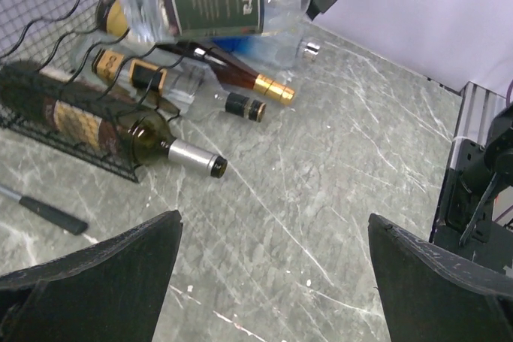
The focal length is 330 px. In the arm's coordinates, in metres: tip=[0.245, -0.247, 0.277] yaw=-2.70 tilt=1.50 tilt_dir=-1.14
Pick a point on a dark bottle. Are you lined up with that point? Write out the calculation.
Dark bottle: at (82, 116)
Spot straight below the gripper: (240, 329)
Offset right in the picture ≈ -0.209 m
Offset up in the picture ≈ 0.206 m
Picture right, in the arm's axes = (cos(yaw), sin(yaw)) = (cos(-2.70), sin(-2.70)) = (-0.904, -0.427)
Picture up, in the arm's axes = (-sin(yaw), cos(yaw)) = (0.427, -0.904)
Move = offset right · picture right + offset up · picture up = -0.209 · (-0.904, -0.427) + 0.206 · (0.427, -0.904) = (0.277, -0.097) m
Goal = tip + move = (0.245, -0.247) + (0.277, -0.097) = (0.522, -0.344) m
Length of the move = √(0.277² + (-0.097)²) = 0.293 m
Lined up (within 0.02 m)? 0.293 ≥ 0.02, so no
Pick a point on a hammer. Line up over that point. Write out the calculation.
Hammer: at (63, 219)
Spot straight below the gripper: (240, 329)
Offset right in the picture ≈ -0.217 m
Offset up in the picture ≈ 0.105 m
Picture right, in the arm's axes = (cos(yaw), sin(yaw)) = (cos(-2.70), sin(-2.70)) = (-0.904, -0.427)
Picture up, in the arm's axes = (-sin(yaw), cos(yaw)) = (0.427, -0.904)
Move = offset right · picture right + offset up · picture up = -0.217 · (-0.904, -0.427) + 0.105 · (0.427, -0.904) = (0.241, -0.002) m
Goal = tip + move = (0.245, -0.247) + (0.241, -0.002) = (0.486, -0.249) m
Length of the move = √(0.241² + (-0.002)²) = 0.241 m
Lined up to begin with (within 0.02 m)? 0.241 ≥ 0.02, so no
